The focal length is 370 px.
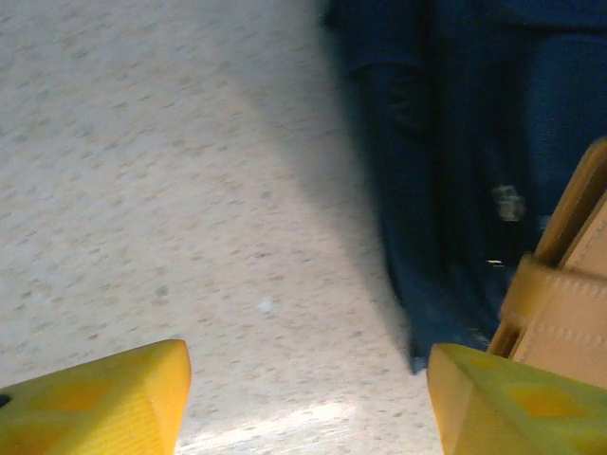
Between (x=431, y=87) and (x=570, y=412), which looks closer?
(x=570, y=412)

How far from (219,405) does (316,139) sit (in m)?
0.18

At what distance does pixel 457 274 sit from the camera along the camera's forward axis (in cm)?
21.9

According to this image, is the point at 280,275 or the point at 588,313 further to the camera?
the point at 280,275

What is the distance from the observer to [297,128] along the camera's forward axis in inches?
9.74

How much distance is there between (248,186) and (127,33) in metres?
0.11

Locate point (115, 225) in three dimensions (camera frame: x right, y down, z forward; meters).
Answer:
(-0.103, -0.001, 0.201)

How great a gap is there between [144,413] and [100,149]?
0.555ft

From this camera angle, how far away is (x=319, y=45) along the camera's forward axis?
256mm

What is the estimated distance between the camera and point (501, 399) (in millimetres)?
64

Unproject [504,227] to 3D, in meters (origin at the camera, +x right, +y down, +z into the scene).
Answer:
(0.107, 0.000, 0.195)

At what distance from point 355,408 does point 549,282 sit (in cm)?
18.9

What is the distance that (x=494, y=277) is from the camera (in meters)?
0.21

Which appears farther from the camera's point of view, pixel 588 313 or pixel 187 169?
pixel 187 169

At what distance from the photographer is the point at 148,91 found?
20.9cm

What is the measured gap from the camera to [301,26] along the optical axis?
0.25 m

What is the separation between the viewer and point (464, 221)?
205mm
